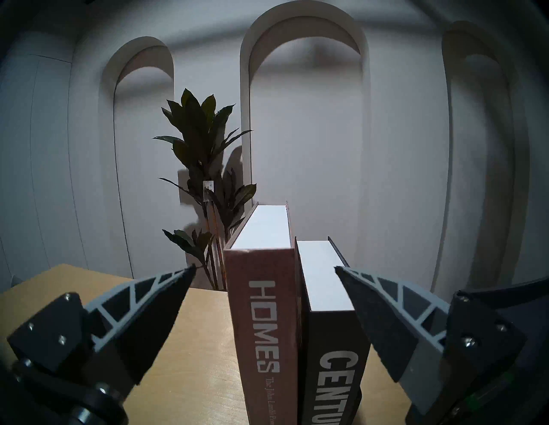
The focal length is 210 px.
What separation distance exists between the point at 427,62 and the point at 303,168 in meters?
1.036

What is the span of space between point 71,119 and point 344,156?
2406mm

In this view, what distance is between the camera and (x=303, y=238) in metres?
1.578

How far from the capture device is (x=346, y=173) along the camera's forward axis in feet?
4.665

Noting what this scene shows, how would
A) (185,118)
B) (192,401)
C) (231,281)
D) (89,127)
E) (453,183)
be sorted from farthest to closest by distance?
(89,127) > (453,183) > (185,118) > (192,401) > (231,281)

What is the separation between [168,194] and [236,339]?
1.799 meters

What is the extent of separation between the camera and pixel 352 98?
4.328 feet

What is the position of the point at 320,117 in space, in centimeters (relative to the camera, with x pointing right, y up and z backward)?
(35.0, 63.8, -138.7)

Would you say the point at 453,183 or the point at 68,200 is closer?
the point at 453,183

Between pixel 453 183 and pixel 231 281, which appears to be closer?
pixel 231 281

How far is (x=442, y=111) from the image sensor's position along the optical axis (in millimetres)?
1067

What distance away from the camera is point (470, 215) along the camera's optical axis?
130.0 centimetres

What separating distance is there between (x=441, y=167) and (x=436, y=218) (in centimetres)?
31.6

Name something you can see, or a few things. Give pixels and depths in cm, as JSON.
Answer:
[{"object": "taller brown book lettered HOMES", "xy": [261, 312], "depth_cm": 12.1}, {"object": "shorter black book lettered CENTURY", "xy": [335, 356], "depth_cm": 14.0}]

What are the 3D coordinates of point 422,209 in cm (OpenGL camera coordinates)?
(94.9, 0.8, -120.2)

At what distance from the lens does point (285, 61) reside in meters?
1.357

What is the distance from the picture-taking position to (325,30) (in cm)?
125.9

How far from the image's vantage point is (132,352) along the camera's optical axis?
6.2 cm
